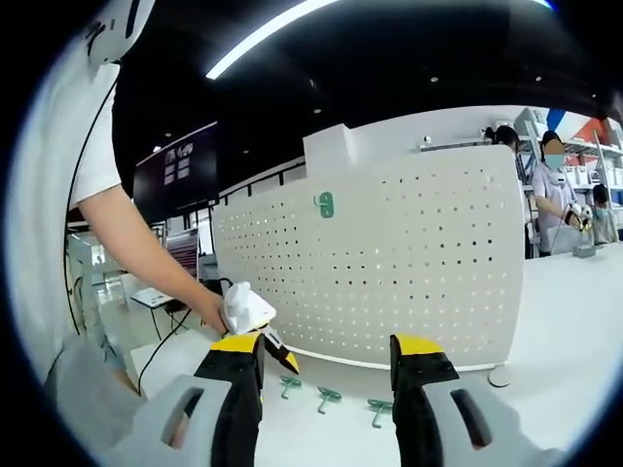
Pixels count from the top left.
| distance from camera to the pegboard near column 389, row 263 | 309 millimeters |
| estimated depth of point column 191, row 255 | 740 millimeters |
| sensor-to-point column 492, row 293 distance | 227 millimeters |
